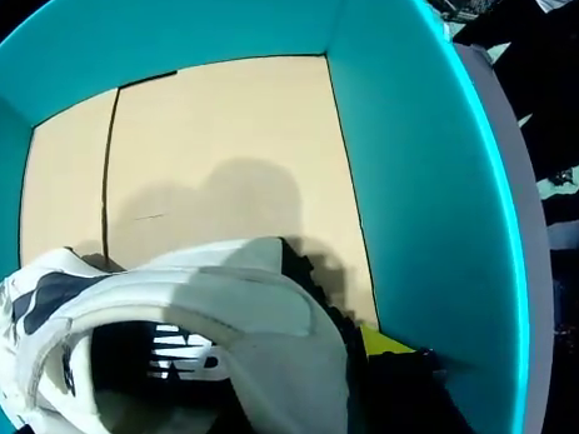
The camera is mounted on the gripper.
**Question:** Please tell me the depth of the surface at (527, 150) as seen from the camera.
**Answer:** Around 0.246 m.

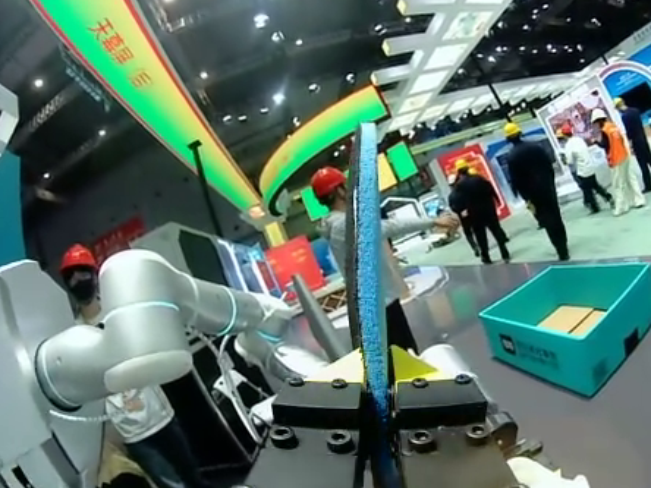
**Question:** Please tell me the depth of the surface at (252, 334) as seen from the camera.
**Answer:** Around 0.677 m.

